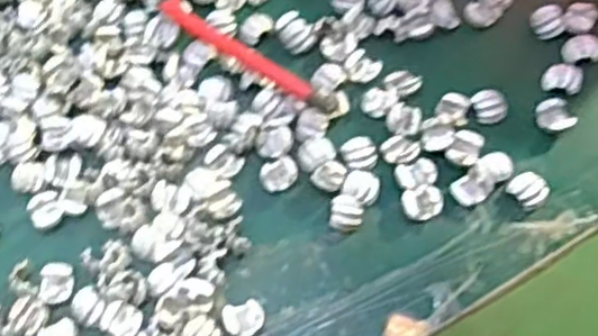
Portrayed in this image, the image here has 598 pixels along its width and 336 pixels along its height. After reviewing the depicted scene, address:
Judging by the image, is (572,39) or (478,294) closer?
(478,294)

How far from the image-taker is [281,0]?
409mm

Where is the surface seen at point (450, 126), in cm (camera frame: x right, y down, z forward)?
(7.2, -2.0, 37.3)

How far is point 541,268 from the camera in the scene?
0.358 m

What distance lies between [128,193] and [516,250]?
18.0cm

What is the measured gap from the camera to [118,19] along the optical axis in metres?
0.392

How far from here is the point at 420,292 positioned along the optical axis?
1.140 ft

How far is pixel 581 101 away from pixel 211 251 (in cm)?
20.2

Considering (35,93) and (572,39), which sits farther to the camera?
(572,39)

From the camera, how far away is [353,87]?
386 mm

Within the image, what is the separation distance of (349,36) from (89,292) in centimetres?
18.5

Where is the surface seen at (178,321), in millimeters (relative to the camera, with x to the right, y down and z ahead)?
(-51, 65, 317)

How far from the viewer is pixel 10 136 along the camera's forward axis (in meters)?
0.351

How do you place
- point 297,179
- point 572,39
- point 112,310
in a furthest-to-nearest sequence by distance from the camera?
1. point 572,39
2. point 297,179
3. point 112,310

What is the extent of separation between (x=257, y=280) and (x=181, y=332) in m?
0.044

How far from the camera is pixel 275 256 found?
34.8 cm

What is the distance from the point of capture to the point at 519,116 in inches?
15.25

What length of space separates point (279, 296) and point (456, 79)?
146 millimetres

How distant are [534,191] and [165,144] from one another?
17.3 cm

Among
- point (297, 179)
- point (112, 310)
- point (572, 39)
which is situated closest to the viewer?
point (112, 310)

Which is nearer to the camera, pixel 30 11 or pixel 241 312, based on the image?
pixel 241 312

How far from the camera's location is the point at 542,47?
1.343 ft

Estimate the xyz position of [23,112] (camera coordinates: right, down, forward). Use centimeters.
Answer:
(-13.7, -2.7, 35.8)
